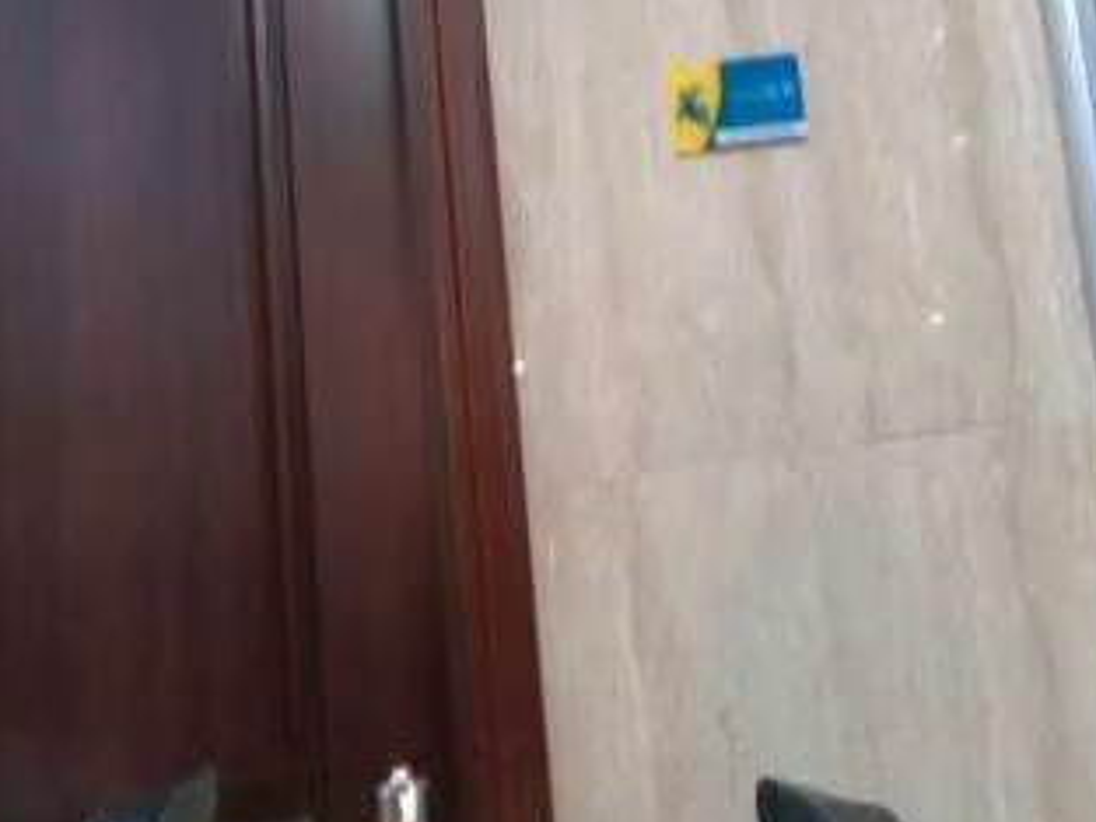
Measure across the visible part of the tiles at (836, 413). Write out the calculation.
Actual size ≈ 48.6 cm
Opposite edges: (526, 459), (1094, 375)
Size in pixels = √((1094 - 526)² + (459 - 375)²) = 574 px
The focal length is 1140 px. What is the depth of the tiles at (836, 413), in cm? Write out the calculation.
Distance from the camera = focal length × actual size / size in pixels = 1140 × 48.6 / 574 = 96.5 cm
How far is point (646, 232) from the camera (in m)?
0.98
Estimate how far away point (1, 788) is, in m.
1.01
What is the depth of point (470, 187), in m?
0.98
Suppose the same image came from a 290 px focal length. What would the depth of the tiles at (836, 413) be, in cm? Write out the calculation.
Distance from the camera = focal length × actual size / size in pixels = 290 × 48.6 / 574 = 24.6 cm
